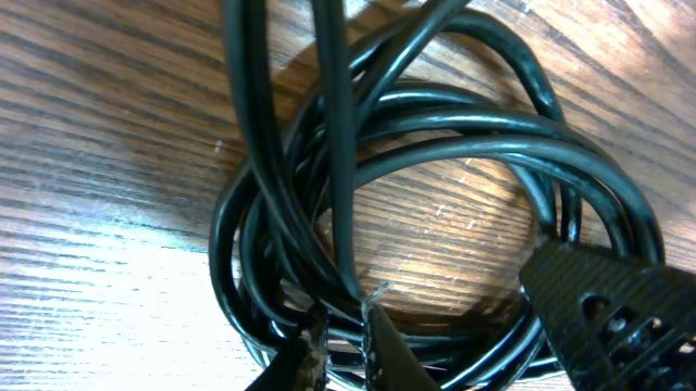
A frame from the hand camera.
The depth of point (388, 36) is 6.7cm.
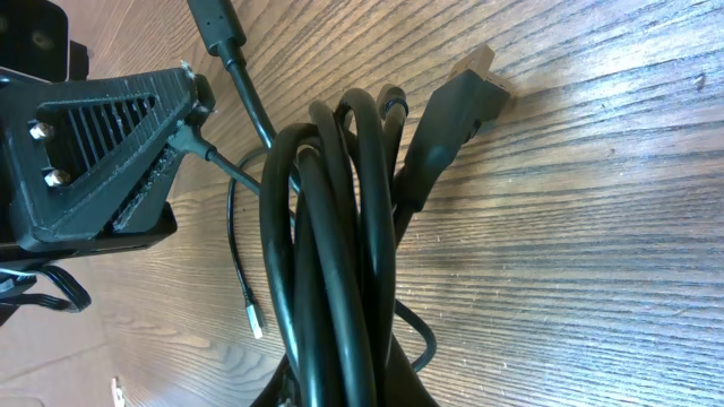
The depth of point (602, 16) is 13.2cm.
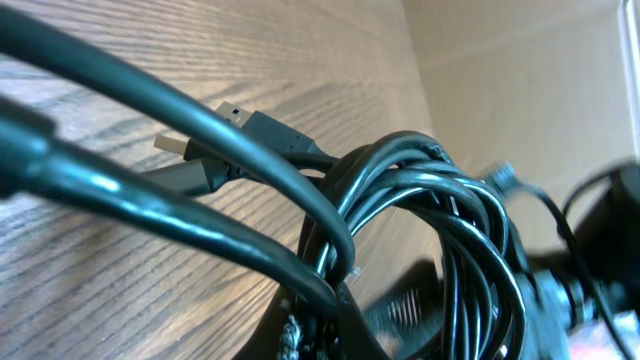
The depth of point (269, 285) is 22.8cm.
